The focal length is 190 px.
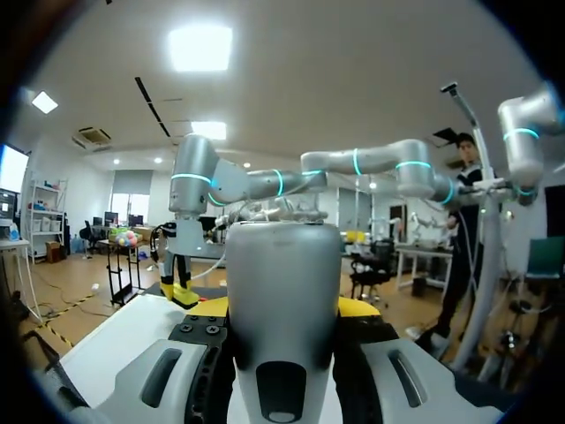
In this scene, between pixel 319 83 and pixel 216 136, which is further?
pixel 216 136

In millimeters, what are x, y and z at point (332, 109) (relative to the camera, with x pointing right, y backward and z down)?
(632, -2237, -1526)

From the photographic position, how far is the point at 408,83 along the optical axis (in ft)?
4.521

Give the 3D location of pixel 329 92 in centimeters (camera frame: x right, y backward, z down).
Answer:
(52.7, -189.0, -156.0)

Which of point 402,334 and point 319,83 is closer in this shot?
point 402,334

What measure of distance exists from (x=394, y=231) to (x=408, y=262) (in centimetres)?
122.2

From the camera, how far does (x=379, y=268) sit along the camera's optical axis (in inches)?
84.86

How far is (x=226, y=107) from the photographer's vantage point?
2219 millimetres

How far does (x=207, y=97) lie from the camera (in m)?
1.933

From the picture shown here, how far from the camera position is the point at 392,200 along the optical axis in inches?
200.86

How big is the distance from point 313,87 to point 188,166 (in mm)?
2129

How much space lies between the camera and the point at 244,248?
70 mm

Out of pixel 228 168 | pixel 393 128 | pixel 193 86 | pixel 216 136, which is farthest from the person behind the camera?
pixel 216 136

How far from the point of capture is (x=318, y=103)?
7.060 feet

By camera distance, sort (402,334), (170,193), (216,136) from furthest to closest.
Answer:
1. (216,136)
2. (402,334)
3. (170,193)

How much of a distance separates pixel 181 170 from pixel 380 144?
361.0cm

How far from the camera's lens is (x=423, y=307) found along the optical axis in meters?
1.798

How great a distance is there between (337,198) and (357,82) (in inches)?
140.47

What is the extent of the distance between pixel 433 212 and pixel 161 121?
5.709 m

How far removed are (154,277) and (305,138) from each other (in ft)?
12.117

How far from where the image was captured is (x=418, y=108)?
174.6 centimetres

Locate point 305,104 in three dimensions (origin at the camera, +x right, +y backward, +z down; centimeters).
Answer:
(24.4, -219.6, -154.4)
